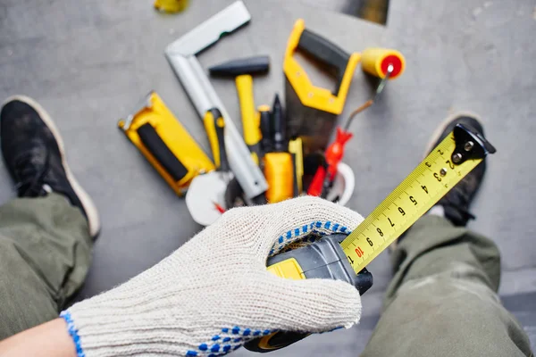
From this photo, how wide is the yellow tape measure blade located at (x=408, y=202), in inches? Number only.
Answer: 0.9
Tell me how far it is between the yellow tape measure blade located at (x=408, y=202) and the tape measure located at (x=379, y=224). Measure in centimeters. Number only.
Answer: 2.4
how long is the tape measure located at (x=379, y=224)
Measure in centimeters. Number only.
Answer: 20.5
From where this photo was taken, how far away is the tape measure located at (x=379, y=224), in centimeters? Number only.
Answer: 38.7
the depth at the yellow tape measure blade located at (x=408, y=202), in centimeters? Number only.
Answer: 38.0
